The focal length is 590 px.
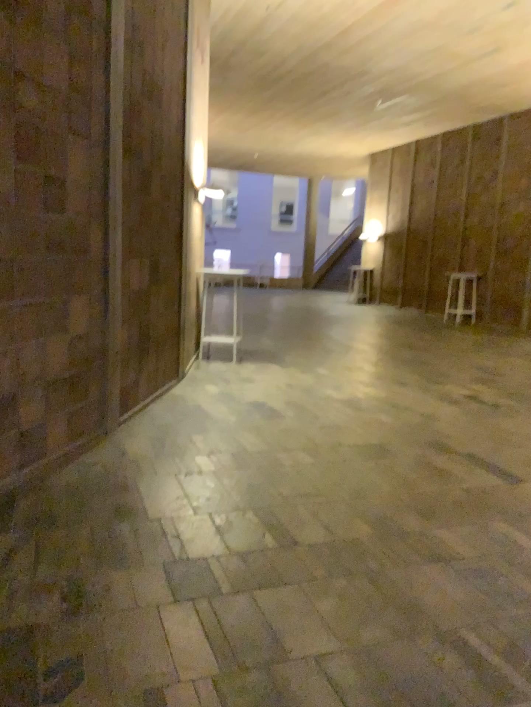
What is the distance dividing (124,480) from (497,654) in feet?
7.41

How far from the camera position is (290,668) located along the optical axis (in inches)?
79.4

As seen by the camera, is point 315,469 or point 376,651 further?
point 315,469

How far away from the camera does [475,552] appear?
2.94 metres

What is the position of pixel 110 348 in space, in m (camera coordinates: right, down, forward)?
(-1.15, 0.02, 4.39)

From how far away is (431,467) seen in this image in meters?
4.14

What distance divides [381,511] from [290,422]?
157 centimetres

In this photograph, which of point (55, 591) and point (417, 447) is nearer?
point (55, 591)

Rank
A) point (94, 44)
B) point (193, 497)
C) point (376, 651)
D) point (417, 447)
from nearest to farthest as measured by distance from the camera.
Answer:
point (376, 651)
point (193, 497)
point (94, 44)
point (417, 447)

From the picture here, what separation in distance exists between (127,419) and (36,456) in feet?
3.70

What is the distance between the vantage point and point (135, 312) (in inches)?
189

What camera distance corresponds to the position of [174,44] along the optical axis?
4.94m

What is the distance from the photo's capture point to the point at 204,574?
103 inches

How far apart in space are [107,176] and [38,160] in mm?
799

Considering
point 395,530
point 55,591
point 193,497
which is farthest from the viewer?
point 193,497

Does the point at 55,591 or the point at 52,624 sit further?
the point at 55,591

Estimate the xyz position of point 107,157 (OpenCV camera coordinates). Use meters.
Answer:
(-1.10, -1.32, 4.14)

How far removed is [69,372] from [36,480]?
0.73 m

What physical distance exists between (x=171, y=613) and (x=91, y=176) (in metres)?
2.84

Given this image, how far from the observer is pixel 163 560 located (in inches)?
107

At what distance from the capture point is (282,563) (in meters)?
2.74

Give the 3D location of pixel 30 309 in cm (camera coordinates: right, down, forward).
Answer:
(-137, -21, 344)

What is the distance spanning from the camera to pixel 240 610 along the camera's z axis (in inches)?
93.2
